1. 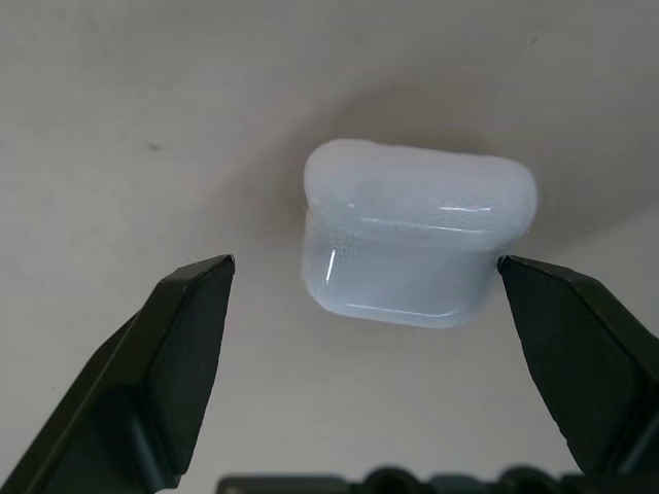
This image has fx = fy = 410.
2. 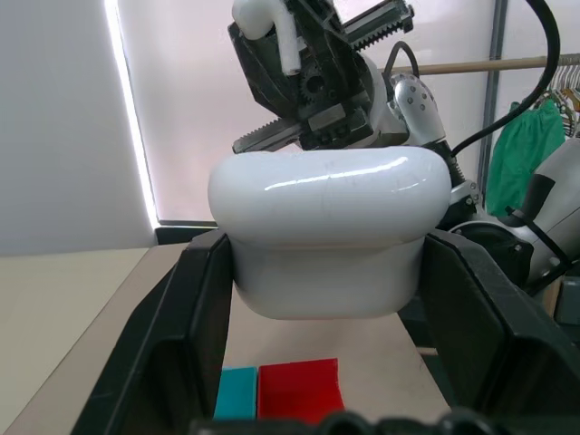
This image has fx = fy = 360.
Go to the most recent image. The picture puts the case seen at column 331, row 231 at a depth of 77 millimeters.
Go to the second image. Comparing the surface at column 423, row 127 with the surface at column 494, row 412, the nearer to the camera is the surface at column 494, row 412.
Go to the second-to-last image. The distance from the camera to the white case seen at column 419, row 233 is 88 millimeters.
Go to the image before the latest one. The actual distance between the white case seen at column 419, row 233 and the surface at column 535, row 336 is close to 33 millimeters.
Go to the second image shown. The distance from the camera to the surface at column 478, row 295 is 65 millimeters.
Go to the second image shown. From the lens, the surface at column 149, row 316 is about 64 millimeters away.
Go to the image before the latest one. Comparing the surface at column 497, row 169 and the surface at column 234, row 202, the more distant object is the surface at column 234, row 202.
